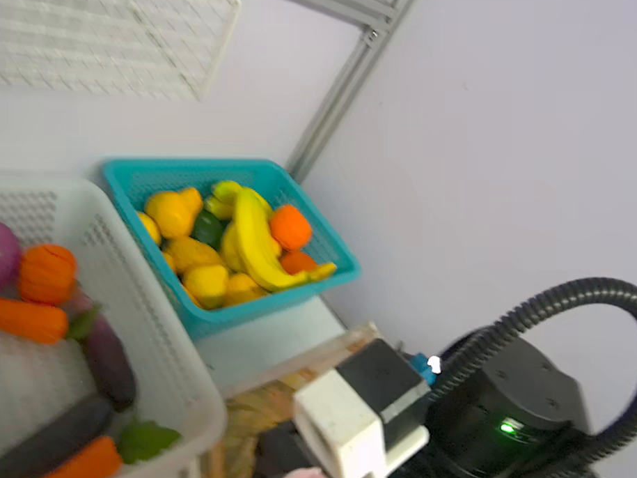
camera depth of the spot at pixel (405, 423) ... 19 centimeters
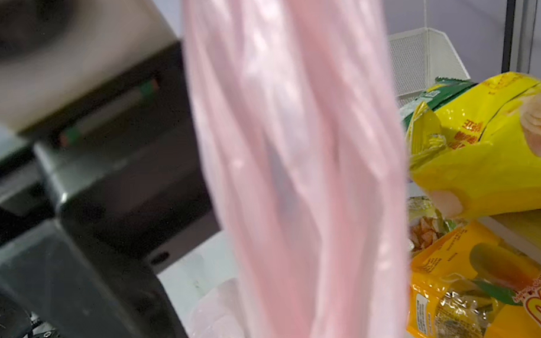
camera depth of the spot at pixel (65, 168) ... 11 centimeters
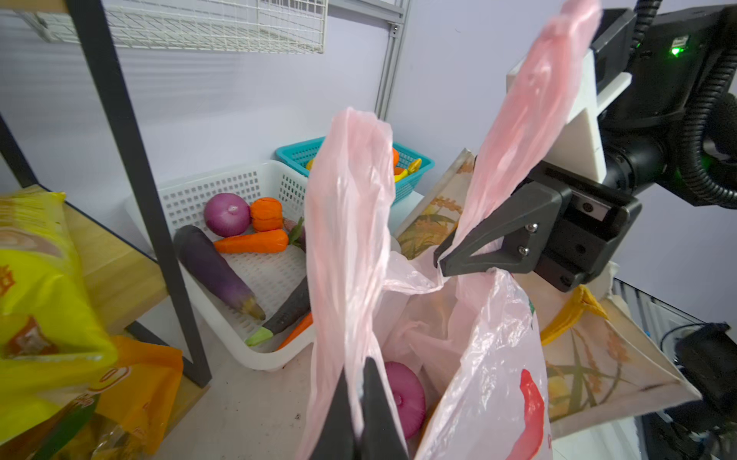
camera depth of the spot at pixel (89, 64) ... 12 centimeters
